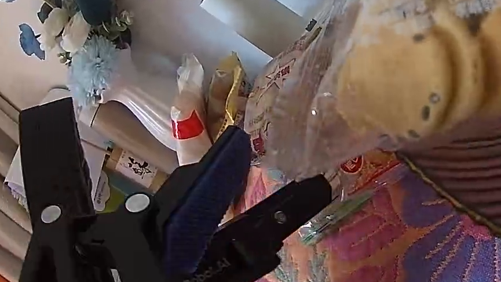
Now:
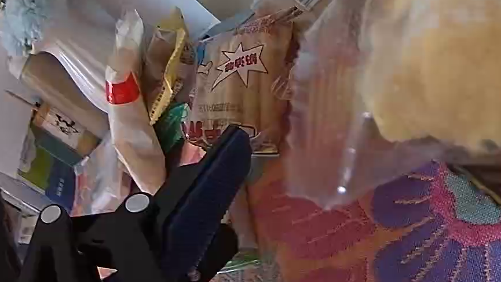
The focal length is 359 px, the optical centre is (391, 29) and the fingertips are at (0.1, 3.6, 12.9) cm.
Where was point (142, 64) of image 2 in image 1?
[205, 102]
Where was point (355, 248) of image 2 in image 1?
[389, 247]
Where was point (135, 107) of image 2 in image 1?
[200, 140]
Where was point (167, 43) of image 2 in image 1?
[226, 81]
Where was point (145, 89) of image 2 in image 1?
[209, 123]
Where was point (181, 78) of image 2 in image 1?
[241, 110]
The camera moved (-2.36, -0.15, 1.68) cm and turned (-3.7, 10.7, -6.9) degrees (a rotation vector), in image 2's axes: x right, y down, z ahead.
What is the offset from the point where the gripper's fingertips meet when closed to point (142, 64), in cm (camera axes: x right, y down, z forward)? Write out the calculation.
Match in image 1: (205, 102)
Lens distortion: too large to triangulate
Depth ≈ 20.1 cm
Right of the camera ≈ -17.0 cm
Down from the camera ≈ 2.4 cm
From the fingertips = (right, down, depth) - fingertips = (-17.0, 2.4, 20.1) - (0.1, 3.6, 12.9) = (-17.1, -1.2, 7.2) cm
Between the fingers? no
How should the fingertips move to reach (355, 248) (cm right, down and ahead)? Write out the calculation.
Match in image 1: (389, 247)
Lens distortion: significant, but it mostly cancels in the depth
Corrected for the turn = (389, 247) rotated by (3.7, -10.7, 6.9) degrees = (298, 216)
Shift in x = 298 - 355 = -57 px
Pixels from centre = 298 - 391 = -93 px
Depth = (focal length * move right - pixels from centre * move ahead) / shift = (359 * (-2.36) - (-93) * 1.68) / (-57) = (-847.24 - (-156.24)) / (-57) = -691 / (-57) = 12.1 cm
Right of the camera ≈ -1.4 cm
Down from the camera ≈ 8.6 cm
From the fingertips = (right, down, depth) - fingertips = (-1.4, 8.6, 12.1) - (0.1, 3.6, 12.9) = (-1.5, 5.0, -0.8) cm
Between the fingers? no
